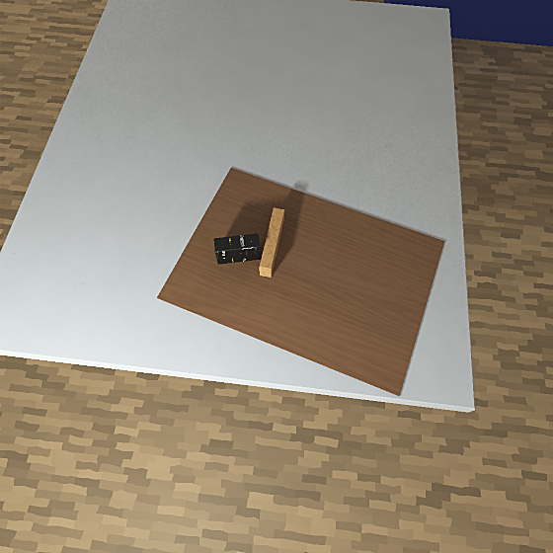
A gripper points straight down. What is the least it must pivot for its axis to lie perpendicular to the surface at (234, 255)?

90°.

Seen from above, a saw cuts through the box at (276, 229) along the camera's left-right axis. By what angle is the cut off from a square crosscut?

10°.

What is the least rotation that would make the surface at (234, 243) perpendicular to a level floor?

89°.

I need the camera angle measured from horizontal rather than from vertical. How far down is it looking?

65°.

